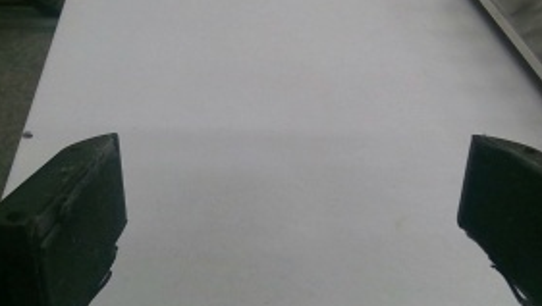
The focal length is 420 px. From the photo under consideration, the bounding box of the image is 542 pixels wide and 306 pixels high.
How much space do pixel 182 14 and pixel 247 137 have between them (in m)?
0.099

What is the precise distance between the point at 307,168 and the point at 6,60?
49.09 inches

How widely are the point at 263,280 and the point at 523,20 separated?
0.211 meters

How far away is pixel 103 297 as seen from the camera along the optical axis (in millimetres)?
137

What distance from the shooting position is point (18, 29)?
1221 millimetres

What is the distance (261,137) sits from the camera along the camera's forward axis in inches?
7.47

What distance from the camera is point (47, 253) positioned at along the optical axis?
2.46 inches

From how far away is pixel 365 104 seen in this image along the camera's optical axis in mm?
212

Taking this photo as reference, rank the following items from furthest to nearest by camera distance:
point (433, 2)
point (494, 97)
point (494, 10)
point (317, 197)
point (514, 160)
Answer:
point (433, 2), point (494, 10), point (494, 97), point (317, 197), point (514, 160)

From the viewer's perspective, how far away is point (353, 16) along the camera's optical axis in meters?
0.258

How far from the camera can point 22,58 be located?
114.8 centimetres

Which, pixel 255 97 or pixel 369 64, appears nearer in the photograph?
pixel 255 97

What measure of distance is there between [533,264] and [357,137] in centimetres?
11.9

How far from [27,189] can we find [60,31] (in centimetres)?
18.1

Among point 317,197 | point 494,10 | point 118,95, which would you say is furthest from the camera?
point 494,10

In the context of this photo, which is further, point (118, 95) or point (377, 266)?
point (118, 95)

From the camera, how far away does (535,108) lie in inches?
8.83

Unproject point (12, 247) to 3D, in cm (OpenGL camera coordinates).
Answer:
(-3.9, -1.4, -6.0)

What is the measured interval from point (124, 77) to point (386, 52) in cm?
14.3

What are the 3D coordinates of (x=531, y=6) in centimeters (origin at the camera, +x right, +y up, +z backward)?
(14.6, 8.2, -24.0)

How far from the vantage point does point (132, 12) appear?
0.774 ft

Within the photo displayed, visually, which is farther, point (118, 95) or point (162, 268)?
point (118, 95)

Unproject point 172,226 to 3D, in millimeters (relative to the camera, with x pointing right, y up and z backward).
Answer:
(-37, -28, -157)
